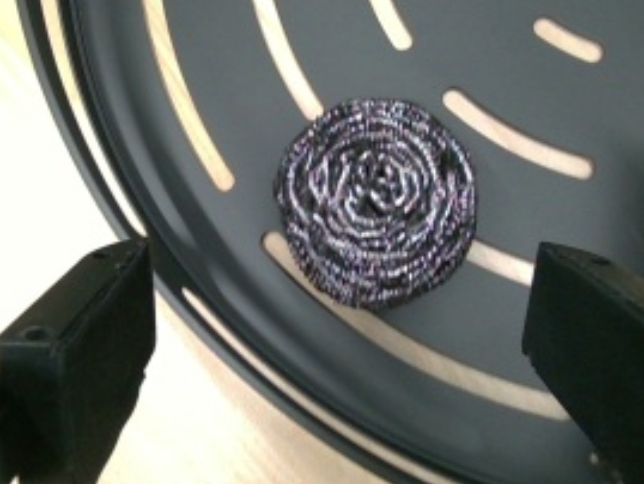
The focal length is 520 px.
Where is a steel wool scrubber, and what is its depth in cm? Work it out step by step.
Position in the image: (379, 200)
Endpoints: (349, 100), (406, 301)
Span in the image = sqrt((406 - 349)^2 + (301 - 100)^2) = 209 px
Actual span ≈ 6.0 cm
Distance from the camera = focal length * actual span / span in the image = 520 * 6.0 / 209 = 14.9 cm
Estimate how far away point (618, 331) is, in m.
0.07
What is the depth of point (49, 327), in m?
0.06
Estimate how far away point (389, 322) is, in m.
0.18
